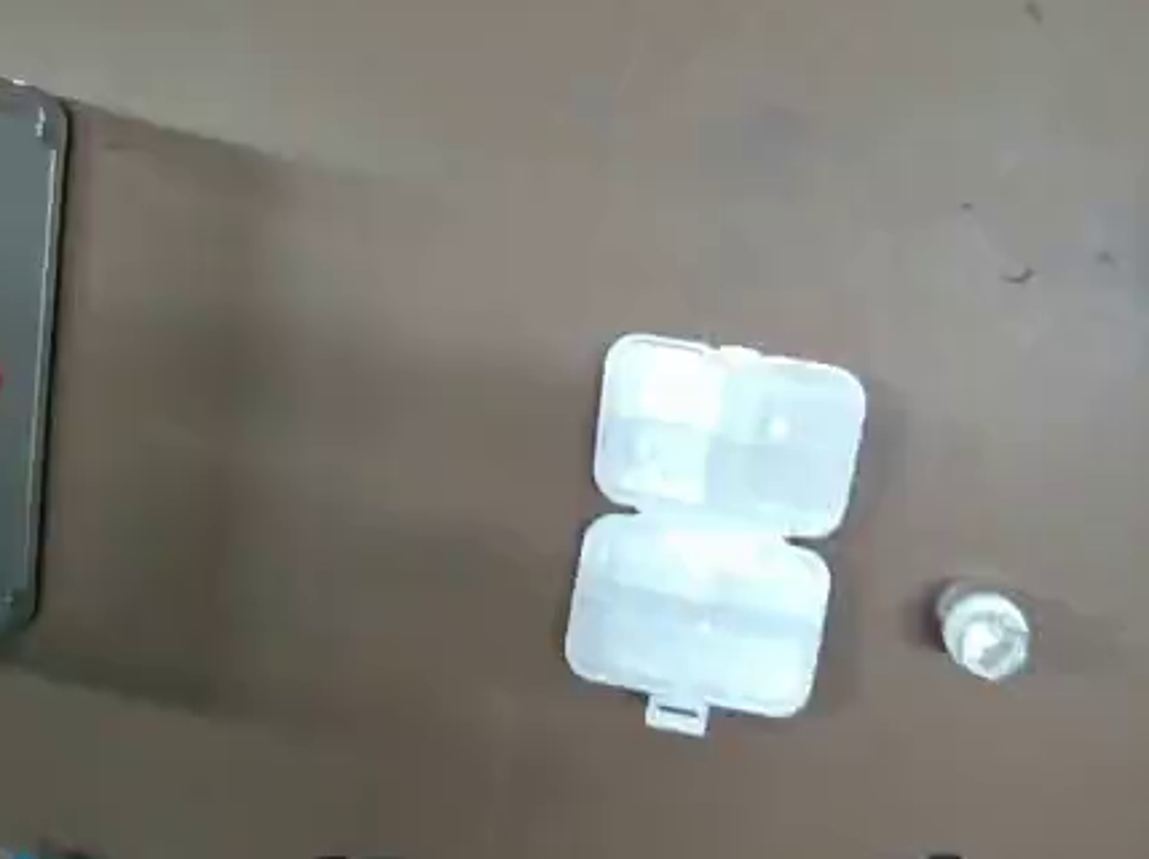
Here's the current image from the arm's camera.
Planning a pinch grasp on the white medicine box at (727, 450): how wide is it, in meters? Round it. 0.10 m
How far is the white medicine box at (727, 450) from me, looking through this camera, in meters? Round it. 0.44 m
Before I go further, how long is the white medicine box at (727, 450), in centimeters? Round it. 16 cm
